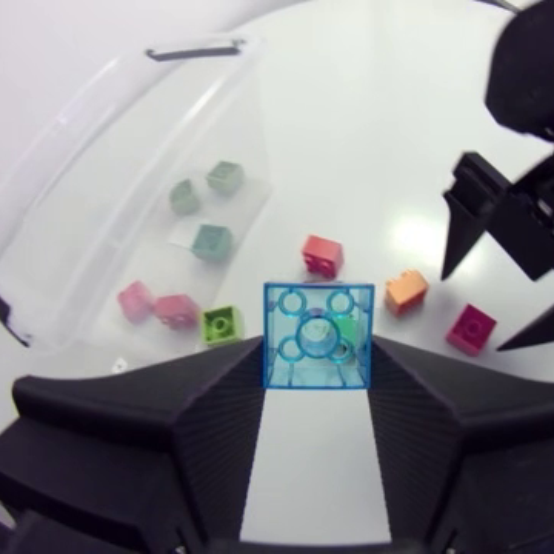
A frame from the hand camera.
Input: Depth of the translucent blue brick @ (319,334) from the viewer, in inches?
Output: The depth is 3.9 in.
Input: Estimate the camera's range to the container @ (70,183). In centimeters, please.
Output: 27.9 cm from the camera.
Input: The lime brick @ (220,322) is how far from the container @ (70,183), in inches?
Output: Estimated: 8.1 in.
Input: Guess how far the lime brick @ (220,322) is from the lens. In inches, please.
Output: The depth is 11.7 in.
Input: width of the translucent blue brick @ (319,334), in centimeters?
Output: I'd say 3.1 cm.
